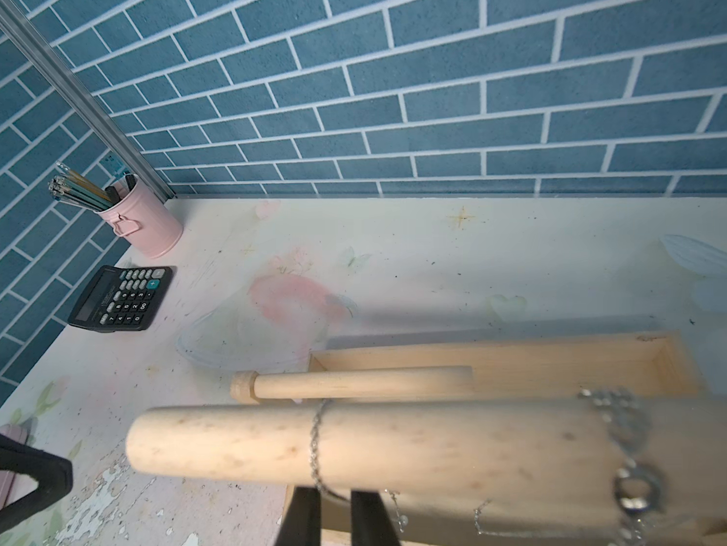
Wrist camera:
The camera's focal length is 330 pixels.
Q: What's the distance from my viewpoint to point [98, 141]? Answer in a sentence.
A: Point [98, 141] lies at roughly 637 mm from the camera.
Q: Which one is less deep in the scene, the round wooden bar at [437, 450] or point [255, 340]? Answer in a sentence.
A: Weighing the round wooden bar at [437, 450] against point [255, 340] for camera distance, the nearer is the round wooden bar at [437, 450].
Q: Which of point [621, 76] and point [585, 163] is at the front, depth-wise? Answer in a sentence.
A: Comparing point [621, 76] with point [585, 163], the nearer to the camera is point [621, 76].
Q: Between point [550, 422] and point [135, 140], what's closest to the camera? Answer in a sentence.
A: Between point [135, 140] and point [550, 422], the nearer to the camera turns out to be point [550, 422].
